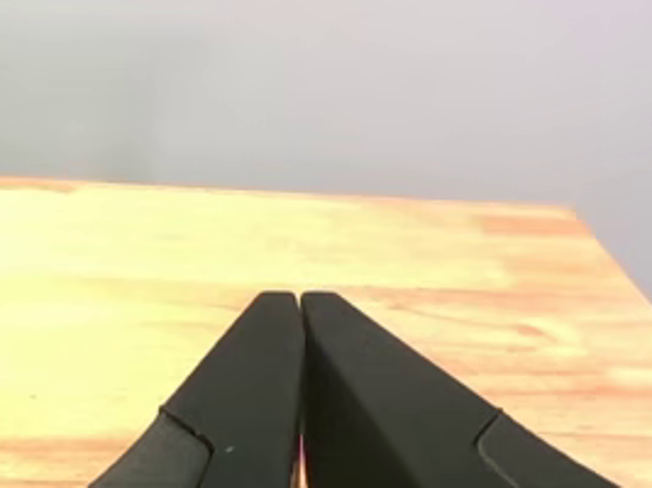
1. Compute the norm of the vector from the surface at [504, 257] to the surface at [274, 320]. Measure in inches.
16.7 inches
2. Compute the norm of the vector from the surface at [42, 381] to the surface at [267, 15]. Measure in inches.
27.7 inches
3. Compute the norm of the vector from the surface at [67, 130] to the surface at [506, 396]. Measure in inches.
29.2 inches
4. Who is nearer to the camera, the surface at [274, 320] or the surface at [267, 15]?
The surface at [274, 320]
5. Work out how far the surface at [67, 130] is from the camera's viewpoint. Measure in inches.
40.7 inches
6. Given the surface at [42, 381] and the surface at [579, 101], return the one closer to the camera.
The surface at [42, 381]
